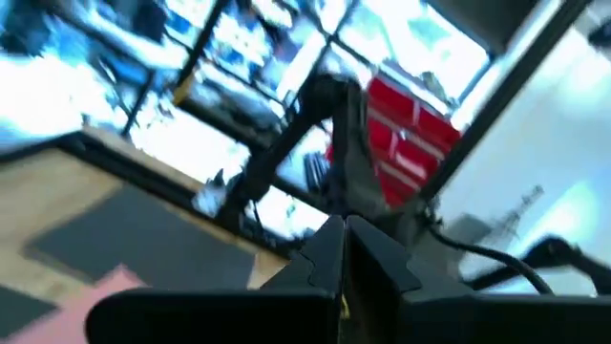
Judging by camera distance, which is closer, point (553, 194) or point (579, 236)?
point (579, 236)

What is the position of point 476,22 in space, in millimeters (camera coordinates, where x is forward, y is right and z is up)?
(2605, 1432, 1300)

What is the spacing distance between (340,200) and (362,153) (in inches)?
3.95

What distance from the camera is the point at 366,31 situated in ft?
8.60

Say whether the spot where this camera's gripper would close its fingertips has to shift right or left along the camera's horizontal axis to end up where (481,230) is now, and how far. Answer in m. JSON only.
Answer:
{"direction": "right", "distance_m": 1.027}

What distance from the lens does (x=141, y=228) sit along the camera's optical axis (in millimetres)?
542

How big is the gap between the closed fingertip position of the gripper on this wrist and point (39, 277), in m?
0.45

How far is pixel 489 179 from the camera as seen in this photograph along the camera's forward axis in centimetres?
262.8

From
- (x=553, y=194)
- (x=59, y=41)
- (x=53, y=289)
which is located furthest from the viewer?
(x=553, y=194)

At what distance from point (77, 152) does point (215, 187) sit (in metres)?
0.28

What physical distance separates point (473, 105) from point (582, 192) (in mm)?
1146

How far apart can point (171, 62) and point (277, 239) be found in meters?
1.83

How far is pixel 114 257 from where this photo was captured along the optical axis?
460mm

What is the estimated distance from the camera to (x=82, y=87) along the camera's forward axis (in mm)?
2361

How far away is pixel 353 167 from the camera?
0.37 m

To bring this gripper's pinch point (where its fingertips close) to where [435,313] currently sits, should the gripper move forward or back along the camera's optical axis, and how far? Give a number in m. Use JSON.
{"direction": "back", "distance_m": 0.067}

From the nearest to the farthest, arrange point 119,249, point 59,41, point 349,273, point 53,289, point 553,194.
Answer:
1. point 349,273
2. point 53,289
3. point 119,249
4. point 59,41
5. point 553,194

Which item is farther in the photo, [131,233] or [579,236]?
[579,236]

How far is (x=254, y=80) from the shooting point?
268.0cm

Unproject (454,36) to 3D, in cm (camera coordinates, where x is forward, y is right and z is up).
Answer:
(262.8, 125.4, 118.6)

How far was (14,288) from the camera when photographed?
1.159 ft

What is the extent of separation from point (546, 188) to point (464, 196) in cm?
74.0

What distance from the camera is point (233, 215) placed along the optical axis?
2.238 feet

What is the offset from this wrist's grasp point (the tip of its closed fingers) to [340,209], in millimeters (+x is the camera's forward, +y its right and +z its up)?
(210, 23, -17)

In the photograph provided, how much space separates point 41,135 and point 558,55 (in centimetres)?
318.3

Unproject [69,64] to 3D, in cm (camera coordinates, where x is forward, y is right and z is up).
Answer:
(234.4, -183.8, 84.9)

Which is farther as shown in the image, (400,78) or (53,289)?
(400,78)
